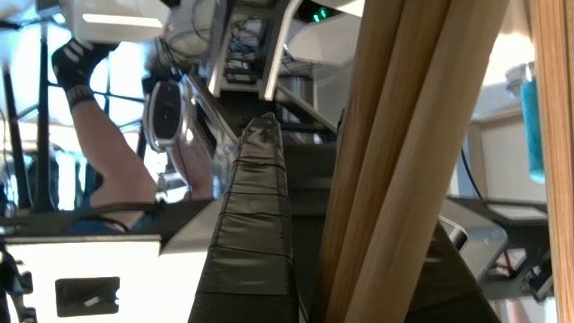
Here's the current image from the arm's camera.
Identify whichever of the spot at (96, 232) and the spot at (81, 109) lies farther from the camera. The spot at (81, 109).
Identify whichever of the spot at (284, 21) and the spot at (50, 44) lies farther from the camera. The spot at (50, 44).
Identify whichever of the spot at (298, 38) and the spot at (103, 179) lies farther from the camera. The spot at (103, 179).
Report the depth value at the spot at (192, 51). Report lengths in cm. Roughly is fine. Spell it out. One hundred thirty-seven centimetres.
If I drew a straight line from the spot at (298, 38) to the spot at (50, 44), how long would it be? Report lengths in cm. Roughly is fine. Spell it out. Eighty-two centimetres.
